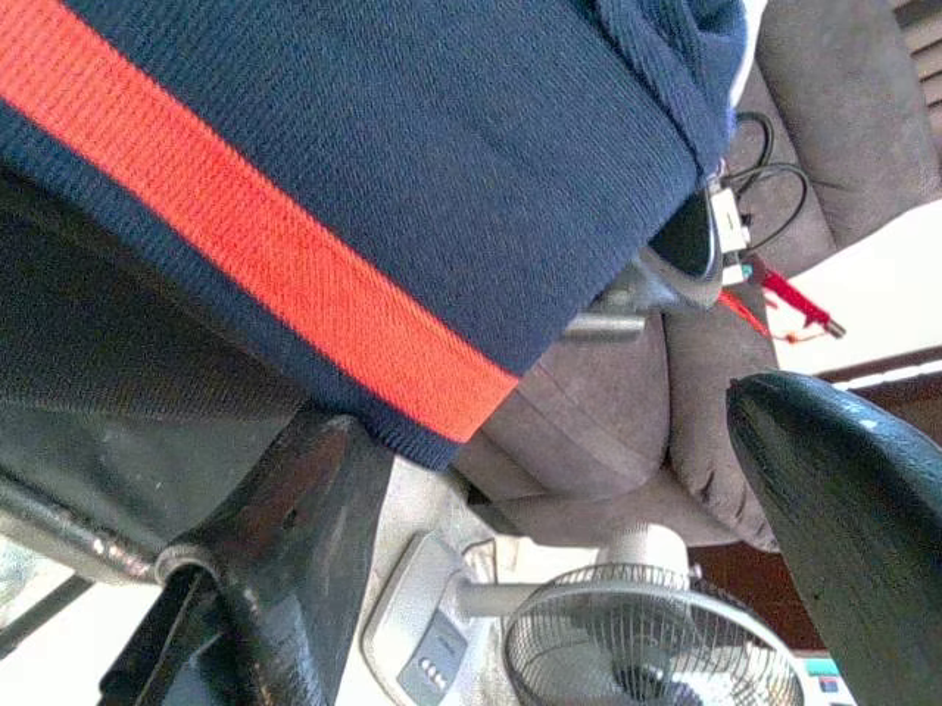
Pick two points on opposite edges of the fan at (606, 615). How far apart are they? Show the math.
Physical span ≈ 47.8 cm
Edges: (373, 615), (752, 615)
Span in the image = 752 − 373 = 379 px
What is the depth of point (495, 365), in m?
0.092
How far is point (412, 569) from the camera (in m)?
0.865
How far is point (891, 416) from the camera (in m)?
0.076
